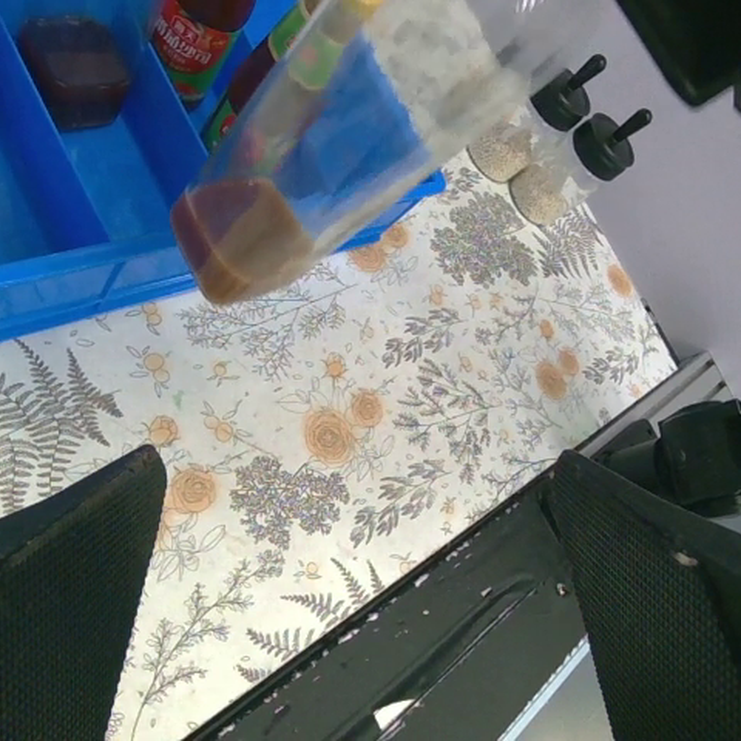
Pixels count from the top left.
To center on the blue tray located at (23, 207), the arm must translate left.
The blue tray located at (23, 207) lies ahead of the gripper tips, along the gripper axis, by 25 cm.
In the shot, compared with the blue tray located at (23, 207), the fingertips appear lower.
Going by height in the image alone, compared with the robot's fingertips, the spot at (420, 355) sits higher.
